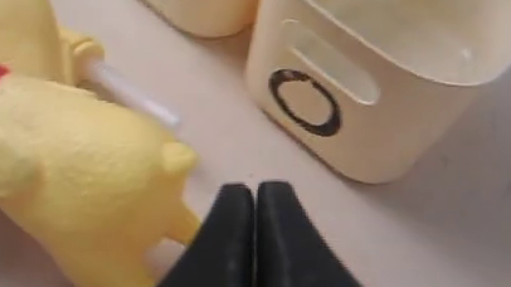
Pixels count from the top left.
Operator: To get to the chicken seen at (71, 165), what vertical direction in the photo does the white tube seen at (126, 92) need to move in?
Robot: down
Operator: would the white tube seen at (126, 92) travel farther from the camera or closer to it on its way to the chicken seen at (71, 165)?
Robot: closer
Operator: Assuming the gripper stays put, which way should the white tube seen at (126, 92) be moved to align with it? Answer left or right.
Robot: right
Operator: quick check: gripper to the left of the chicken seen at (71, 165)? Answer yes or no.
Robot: no
